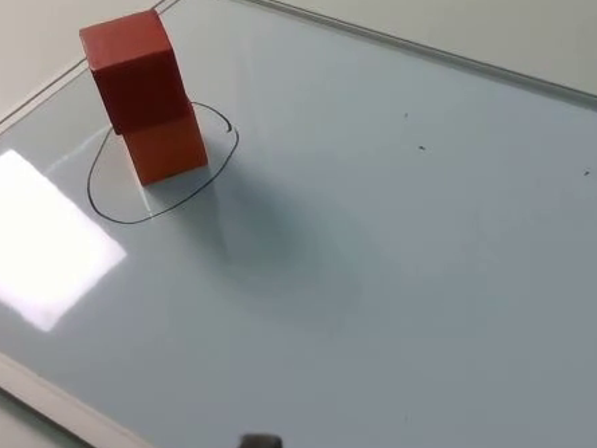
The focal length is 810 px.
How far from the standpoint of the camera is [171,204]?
1.806 feet

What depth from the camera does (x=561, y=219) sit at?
20.06 inches

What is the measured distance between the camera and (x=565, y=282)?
47.3cm

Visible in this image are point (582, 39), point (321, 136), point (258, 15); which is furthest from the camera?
point (258, 15)

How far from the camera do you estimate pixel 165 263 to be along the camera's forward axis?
0.513 metres

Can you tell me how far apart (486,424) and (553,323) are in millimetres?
78

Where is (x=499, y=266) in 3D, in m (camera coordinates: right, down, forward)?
(0.120, 0.025, 0.486)

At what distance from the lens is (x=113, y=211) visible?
55.2 cm

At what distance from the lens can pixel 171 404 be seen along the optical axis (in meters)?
0.439

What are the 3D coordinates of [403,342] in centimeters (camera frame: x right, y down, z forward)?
(5.8, 6.6, 45.2)

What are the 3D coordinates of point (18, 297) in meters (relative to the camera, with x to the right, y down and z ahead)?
(-0.172, 0.045, 0.505)

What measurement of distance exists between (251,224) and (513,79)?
0.772ft

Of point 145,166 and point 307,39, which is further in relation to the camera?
point 307,39

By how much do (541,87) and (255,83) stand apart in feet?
0.702

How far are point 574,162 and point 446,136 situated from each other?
0.289 ft

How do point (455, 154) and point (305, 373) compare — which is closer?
point (305, 373)

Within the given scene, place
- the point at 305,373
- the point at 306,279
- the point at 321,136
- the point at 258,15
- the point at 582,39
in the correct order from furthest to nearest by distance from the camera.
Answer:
the point at 258,15, the point at 582,39, the point at 321,136, the point at 306,279, the point at 305,373

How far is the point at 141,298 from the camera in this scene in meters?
0.495

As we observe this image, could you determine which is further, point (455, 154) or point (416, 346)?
point (455, 154)

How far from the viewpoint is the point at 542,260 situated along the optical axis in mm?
486

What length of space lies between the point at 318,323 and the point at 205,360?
0.067 meters

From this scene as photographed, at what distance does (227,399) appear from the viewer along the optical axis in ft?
1.434

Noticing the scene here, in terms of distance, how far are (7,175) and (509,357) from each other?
0.369 meters
